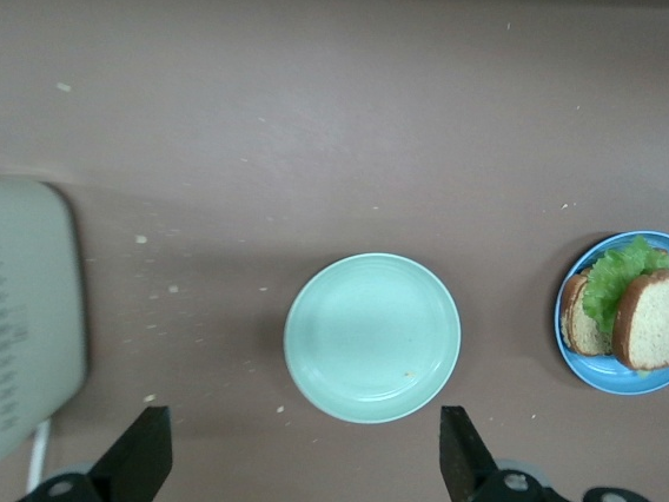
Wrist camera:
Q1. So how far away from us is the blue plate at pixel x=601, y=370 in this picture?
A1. 54.4 cm

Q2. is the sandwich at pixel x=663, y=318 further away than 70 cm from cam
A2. nope

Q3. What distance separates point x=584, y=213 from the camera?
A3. 52.6 cm

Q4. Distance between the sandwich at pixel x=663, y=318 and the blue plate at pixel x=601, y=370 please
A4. 9.2 cm

